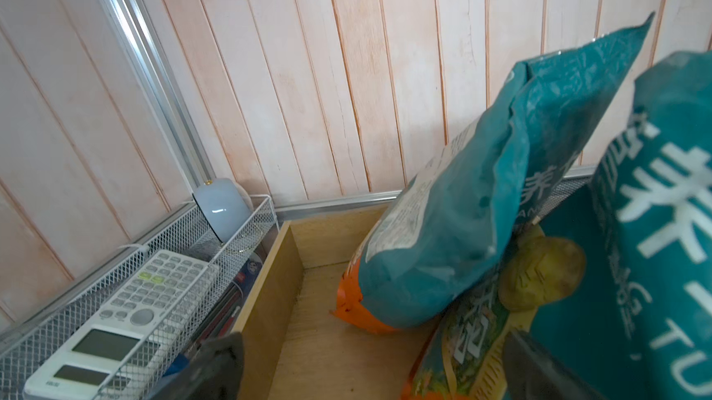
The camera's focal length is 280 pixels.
- By how much, and which way, is the bag at (637, 285) off to the side of the gripper, in centimeters?
- 8.7cm to the right
- Find how much the bag at (637, 285) is above or below the end effector axis, per the wrist camera. Report lengths in centimeters.
- 2.0cm up
